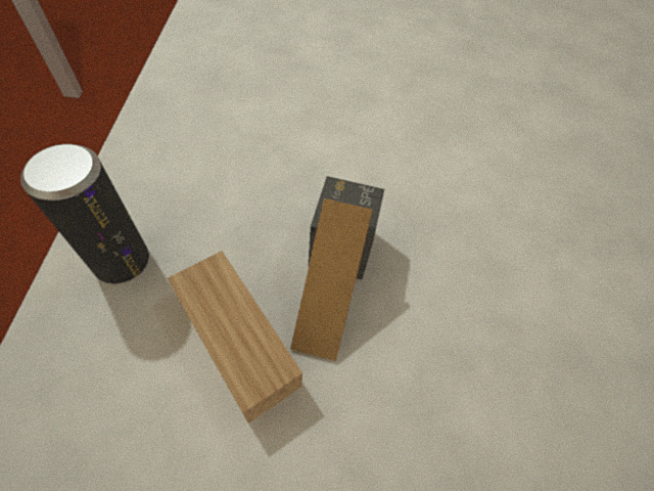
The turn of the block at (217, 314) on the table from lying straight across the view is 55°.
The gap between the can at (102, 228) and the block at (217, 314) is 5 cm.
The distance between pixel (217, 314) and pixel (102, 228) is 11 cm.
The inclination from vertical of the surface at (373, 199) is 90°.
